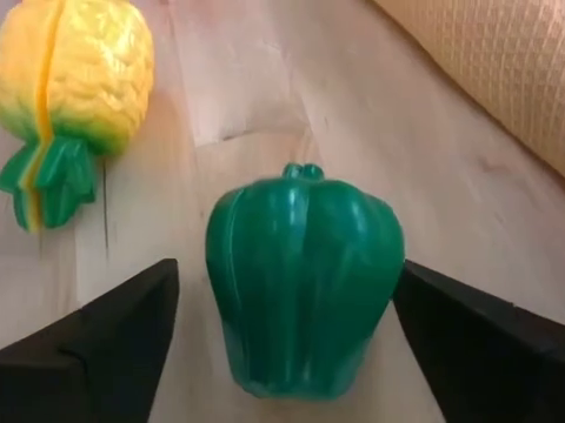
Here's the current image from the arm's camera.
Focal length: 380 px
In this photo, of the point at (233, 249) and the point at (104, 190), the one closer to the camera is the point at (233, 249).
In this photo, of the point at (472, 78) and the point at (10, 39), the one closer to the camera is the point at (10, 39).
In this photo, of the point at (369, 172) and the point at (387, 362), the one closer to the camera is the point at (387, 362).
